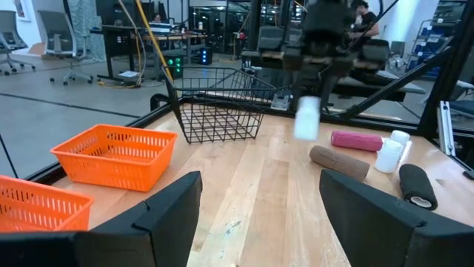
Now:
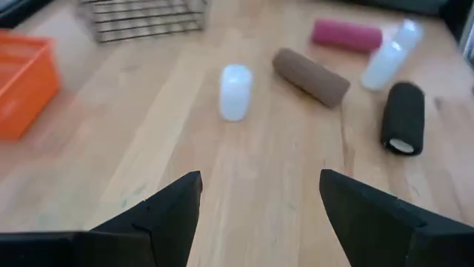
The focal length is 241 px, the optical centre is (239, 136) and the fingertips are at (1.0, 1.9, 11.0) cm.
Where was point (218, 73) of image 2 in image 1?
[272, 160]
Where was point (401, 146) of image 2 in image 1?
[421, 202]
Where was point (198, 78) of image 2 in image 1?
[259, 163]
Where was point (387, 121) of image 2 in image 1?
[404, 185]
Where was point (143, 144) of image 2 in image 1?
[232, 198]
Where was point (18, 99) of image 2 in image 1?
[156, 166]
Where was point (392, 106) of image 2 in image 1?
[403, 177]
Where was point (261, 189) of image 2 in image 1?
[324, 227]
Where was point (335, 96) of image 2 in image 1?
[361, 171]
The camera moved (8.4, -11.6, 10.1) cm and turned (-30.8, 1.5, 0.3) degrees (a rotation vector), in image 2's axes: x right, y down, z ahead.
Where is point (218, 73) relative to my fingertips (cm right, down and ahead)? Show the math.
Same point in image 1: (272, 160)
Lens distortion: small
Corrected for the turn = (272, 160) rotated by (30.8, -1.5, -0.3) degrees = (268, 23)
Shift in x = 268 - 218 = 50 px
Pixels from centre = 268 - 239 = 29 px
Depth = (focal length · move right - pixels from centre · move ahead) / shift = (241 · 8.4 - 29 · 10.1) / 50 = (2024.4 - 292.9) / 50 = 1731.5 / 50 = 34.6 cm
Right of the camera = (x - centre x) · depth / focal length = (218 - 239) · 34.6 / 241 = -3.0 cm
Down from the camera = (y - centre y) · depth / focal length = (73 - 136) · 34.6 / 241 = -9.0 cm
Offset = (right, down, depth) - fingertips = (-3.0, -9.0, 34.6) - (1.0, 1.9, 11.0) = (-4.0, -10.9, 23.6) cm
Is that point where the fingertips would close? no
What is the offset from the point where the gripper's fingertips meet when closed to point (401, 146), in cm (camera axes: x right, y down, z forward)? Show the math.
Same point in image 1: (421, 202)
Lens distortion: small
Corrected for the turn = (421, 202) rotated by (30.8, -1.5, -0.3) degrees = (412, 68)
Shift in y = 68 - 146 = -78 px
Pixels from centre = 68 - 136 = -68 px
Depth = (focal length · move down - pixels from centre · move ahead) / shift = (241 · (-11.6) - (-68) · 10.1) / (-78) = (-2795.6 - (-686.8)) / (-78) = -2108.8 / (-78) = 27.0 cm
Right of the camera ≈ 18.4 cm
Down from the camera ≈ 1.2 cm
Offset = (right, down, depth) - fingertips = (18.4, 1.2, 27.0) - (1.0, 1.9, 11.0) = (17.4, -0.7, 16.0) cm
Is that point where the fingertips would close? no
